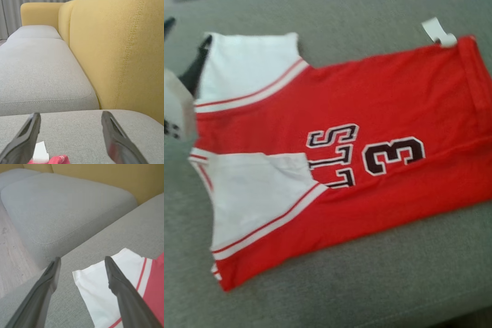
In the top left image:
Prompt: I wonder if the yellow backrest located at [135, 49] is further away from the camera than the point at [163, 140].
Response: Yes

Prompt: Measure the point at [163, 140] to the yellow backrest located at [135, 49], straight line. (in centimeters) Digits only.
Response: 24.8

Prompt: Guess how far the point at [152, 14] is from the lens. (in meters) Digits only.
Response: 0.418

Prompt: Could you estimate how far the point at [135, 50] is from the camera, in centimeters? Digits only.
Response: 44.5

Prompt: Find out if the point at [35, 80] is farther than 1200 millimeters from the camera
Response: No

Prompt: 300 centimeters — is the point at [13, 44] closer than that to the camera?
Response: Yes

